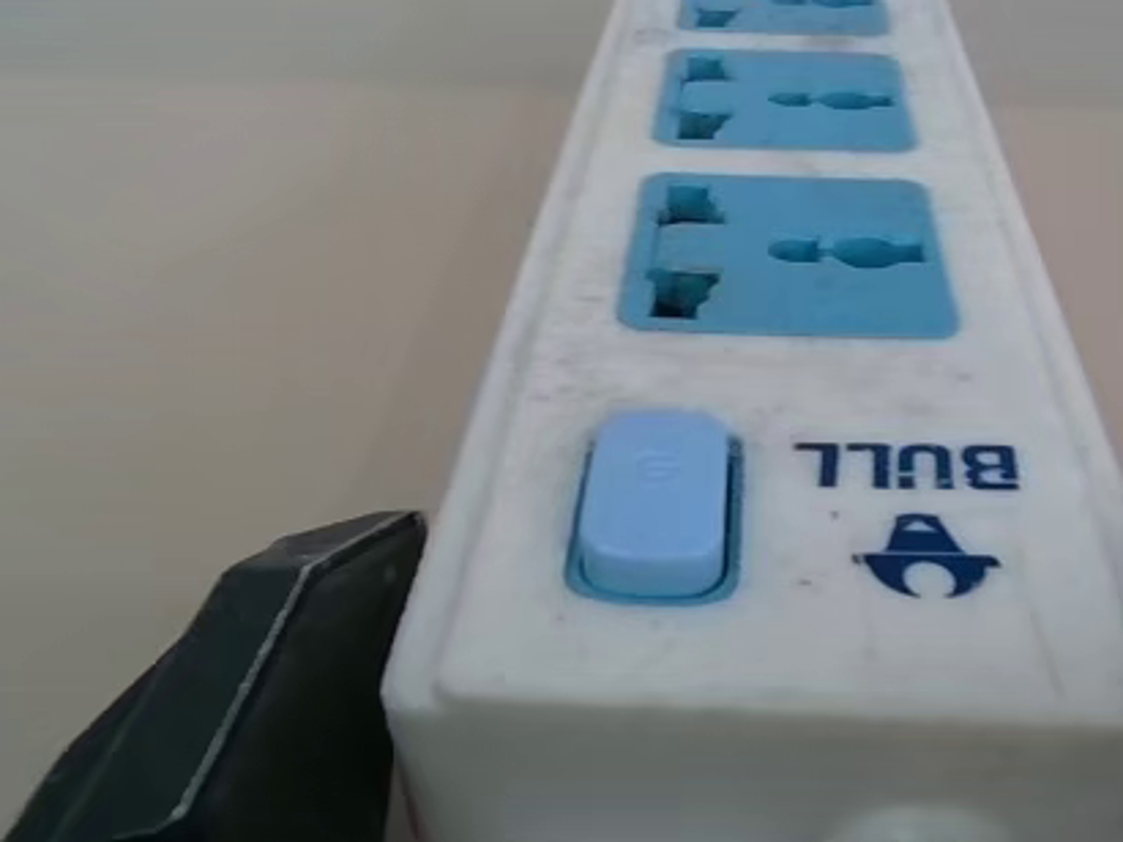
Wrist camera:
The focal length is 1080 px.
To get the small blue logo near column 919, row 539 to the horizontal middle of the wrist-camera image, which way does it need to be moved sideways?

left

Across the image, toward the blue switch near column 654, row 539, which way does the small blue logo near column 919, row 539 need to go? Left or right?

left

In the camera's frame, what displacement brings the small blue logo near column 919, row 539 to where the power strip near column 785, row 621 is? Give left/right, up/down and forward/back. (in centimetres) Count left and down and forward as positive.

+1.0, +0.5, -0.5

